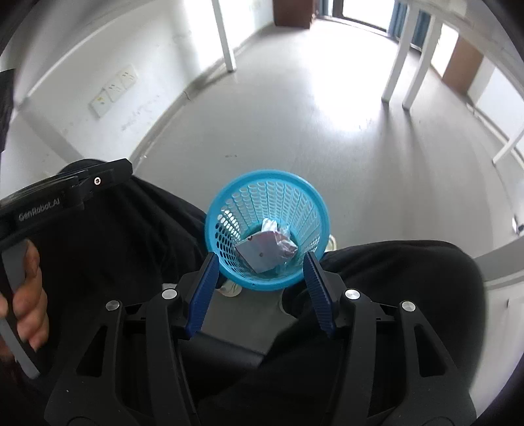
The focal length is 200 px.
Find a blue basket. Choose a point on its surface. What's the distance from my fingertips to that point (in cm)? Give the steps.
Where the fingertips would meet: pixel (261, 262), depth ≈ 12.9 cm
Blue basket: pixel (226, 197), depth ≈ 48.3 cm
Forward = object depth - fingertip depth = 48.3 - 12.9 = 35.4 cm
Right of the fingertips ≈ -8.3 cm
Down from the fingertips ≈ -6.2 cm
Total distance = sqrt(forward^2 + right^2 + down^2) = sqrt(35.4^2 + (-8.3)^2 + (-6.2)^2) = 36.9 cm
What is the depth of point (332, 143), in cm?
80.4
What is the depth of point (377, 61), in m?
1.167
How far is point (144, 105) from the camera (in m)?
0.755
